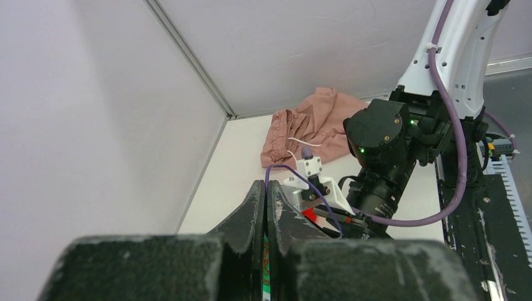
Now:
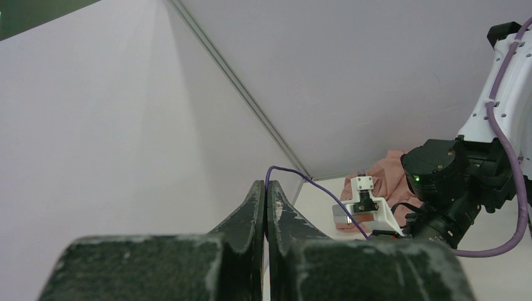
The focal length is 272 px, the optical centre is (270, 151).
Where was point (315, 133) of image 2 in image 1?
[242, 65]
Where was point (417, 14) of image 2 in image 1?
out of view
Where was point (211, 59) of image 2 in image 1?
out of view
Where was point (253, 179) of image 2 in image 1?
[170, 115]
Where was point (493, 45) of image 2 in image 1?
out of view
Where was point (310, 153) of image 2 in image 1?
[236, 89]
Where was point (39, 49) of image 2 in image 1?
out of view
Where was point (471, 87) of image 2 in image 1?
[402, 21]
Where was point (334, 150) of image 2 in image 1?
[261, 85]
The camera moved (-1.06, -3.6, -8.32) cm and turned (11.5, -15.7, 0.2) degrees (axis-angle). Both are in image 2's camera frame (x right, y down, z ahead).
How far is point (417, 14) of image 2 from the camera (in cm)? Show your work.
Same point in image 1: out of view, so can't triangulate
Depth by eye ≈ 67.3 cm
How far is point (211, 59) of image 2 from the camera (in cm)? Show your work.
Same point in image 1: out of view, so can't triangulate
Depth by eye ≈ 98.5 cm
